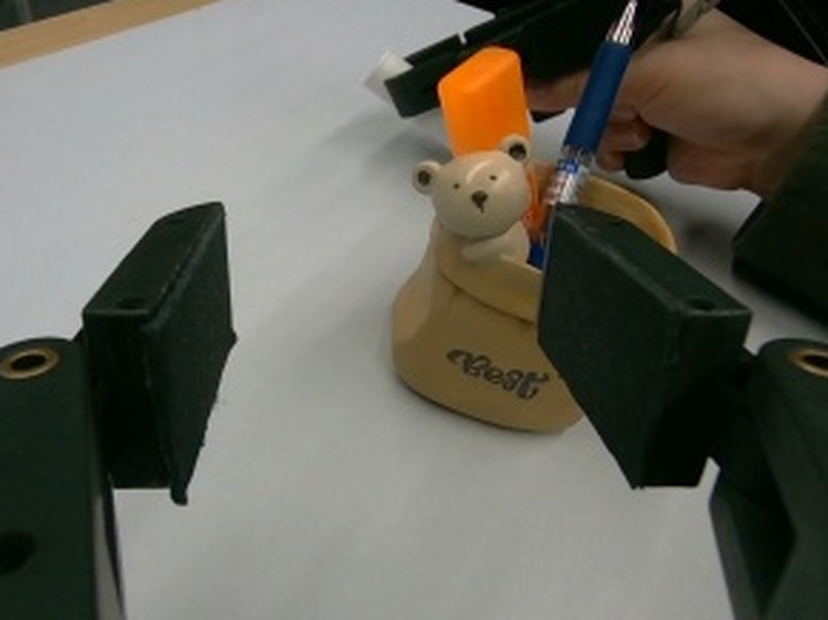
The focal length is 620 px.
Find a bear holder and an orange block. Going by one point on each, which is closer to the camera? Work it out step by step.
Bear holder: at (470, 359), depth: about 21.1 cm
Orange block: at (479, 89), depth: about 18.1 cm
Comparison: 18.1 < 21.1
Closer to the camera: orange block
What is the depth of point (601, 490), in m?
0.218
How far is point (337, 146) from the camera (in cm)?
37.0
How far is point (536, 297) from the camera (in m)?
0.187
